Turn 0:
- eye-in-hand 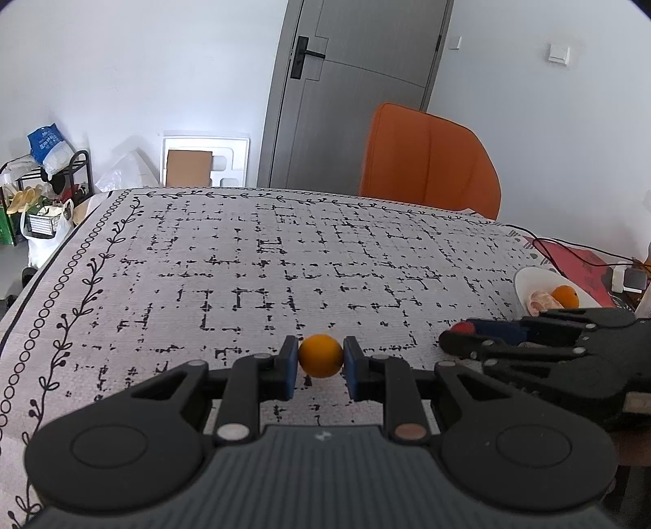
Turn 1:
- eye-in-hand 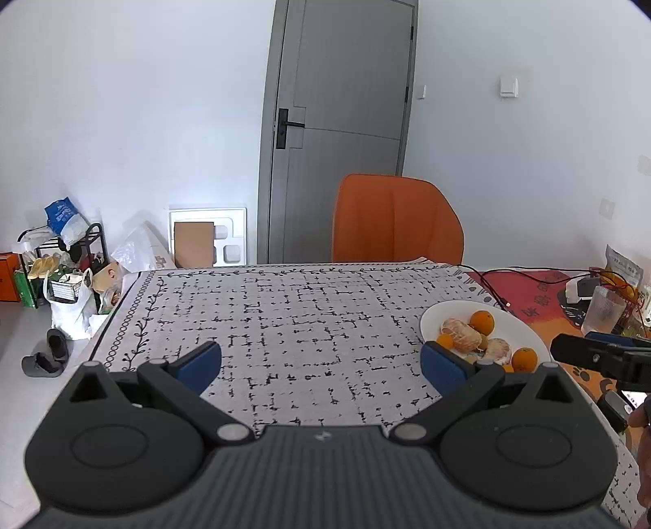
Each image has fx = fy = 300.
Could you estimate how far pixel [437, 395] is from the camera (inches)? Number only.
12.6
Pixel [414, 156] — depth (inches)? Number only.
66.1
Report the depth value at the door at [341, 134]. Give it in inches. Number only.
65.1
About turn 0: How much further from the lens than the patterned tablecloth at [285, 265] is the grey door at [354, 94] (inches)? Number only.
44.7
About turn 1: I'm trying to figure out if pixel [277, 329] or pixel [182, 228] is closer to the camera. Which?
pixel [277, 329]
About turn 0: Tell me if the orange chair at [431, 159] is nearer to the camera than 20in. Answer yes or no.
no
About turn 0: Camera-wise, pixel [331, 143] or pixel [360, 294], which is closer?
pixel [360, 294]
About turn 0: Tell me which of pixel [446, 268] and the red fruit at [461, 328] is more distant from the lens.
pixel [446, 268]
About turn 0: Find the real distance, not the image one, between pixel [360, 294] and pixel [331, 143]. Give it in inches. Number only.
58.6
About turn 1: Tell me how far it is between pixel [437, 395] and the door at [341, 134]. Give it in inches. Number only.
64.4
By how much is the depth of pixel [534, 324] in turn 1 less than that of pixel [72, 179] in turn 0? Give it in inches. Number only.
24.6
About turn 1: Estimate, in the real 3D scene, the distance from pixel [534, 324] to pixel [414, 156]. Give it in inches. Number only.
56.9
